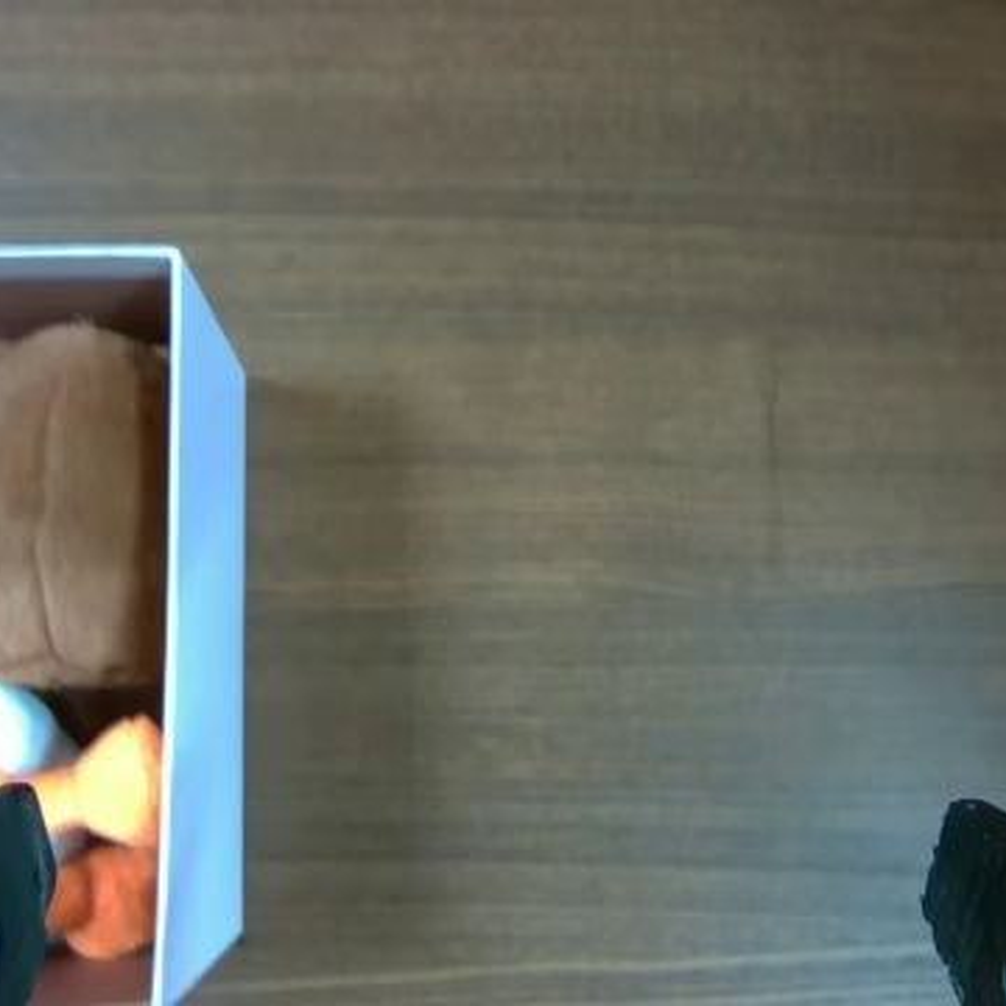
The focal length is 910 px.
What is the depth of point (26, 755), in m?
0.242
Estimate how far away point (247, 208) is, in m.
0.348
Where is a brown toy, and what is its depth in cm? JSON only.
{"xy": [51, 596], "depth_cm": 23.9}
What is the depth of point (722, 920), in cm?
29.7
